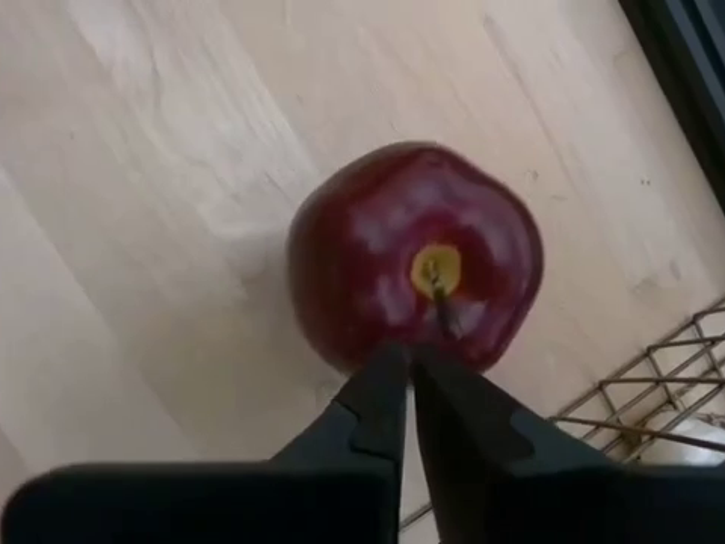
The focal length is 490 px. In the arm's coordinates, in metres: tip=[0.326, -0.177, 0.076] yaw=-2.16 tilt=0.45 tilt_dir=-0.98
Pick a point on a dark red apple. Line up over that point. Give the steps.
Dark red apple: at (416, 242)
Where the gripper would land: (355, 333)
Gap right in the picture ≈ 0.002 m
Gap up in the picture ≈ 0.026 m
Picture right, in the arm's axes = (cos(yaw), sin(yaw)) = (cos(-2.16), sin(-2.16)) = (-0.556, -0.831)
Picture up, in the arm's axes = (-sin(yaw), cos(yaw)) = (0.831, -0.556)
Move = gap right · picture right + gap up · picture up = 0.002 · (-0.556, -0.831) + 0.026 · (0.831, -0.556) = (0.020, -0.016) m
New position = tip + move = (0.326, -0.177) + (0.020, -0.016) = (0.346, -0.193) m
Length of the move = √(0.020² + (-0.016)²) = 0.026 m
Already lined up (within 0.02 m)? 0.026 ≥ 0.02, so no
